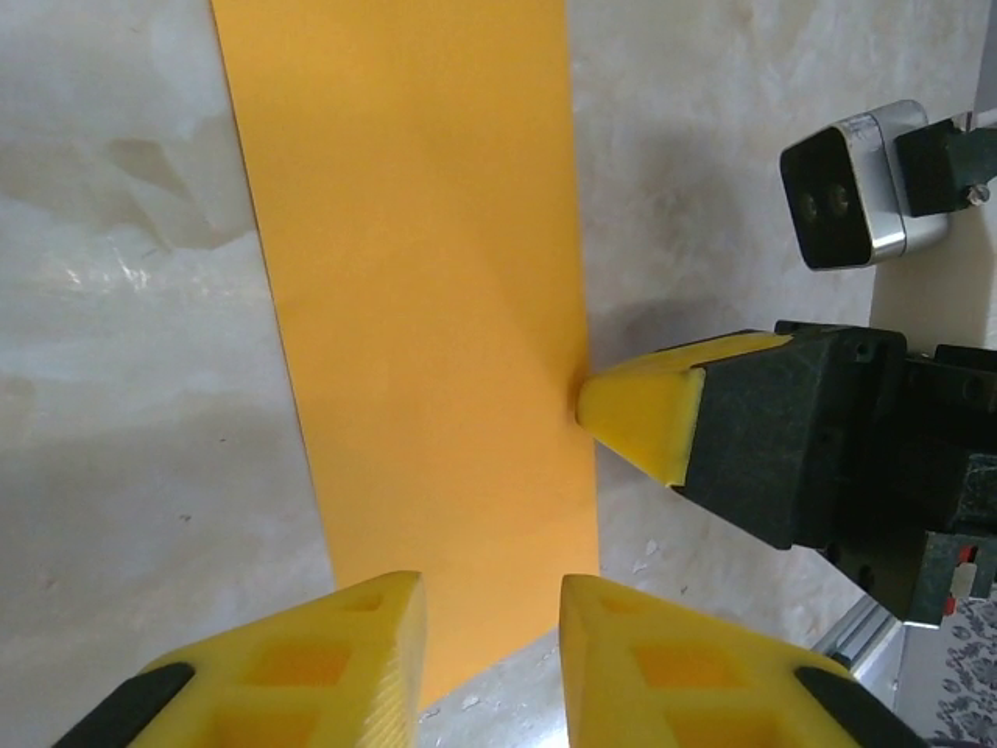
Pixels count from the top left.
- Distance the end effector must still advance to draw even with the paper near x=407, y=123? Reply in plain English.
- The approach depth from the fingertips to the paper near x=407, y=123 is about 9cm.
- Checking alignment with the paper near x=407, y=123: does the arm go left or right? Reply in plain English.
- From the hand's current position, the paper near x=407, y=123 is to the left.
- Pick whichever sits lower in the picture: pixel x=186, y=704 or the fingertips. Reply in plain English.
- In the picture, pixel x=186, y=704 appears lower than the fingertips.
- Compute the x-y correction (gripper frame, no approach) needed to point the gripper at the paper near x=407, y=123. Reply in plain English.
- In the end effector's frame, pointing the fingers straight at the paper near x=407, y=123 calls for a shift of 2cm to the left and 6cm up.
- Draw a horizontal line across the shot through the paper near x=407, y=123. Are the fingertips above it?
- No.
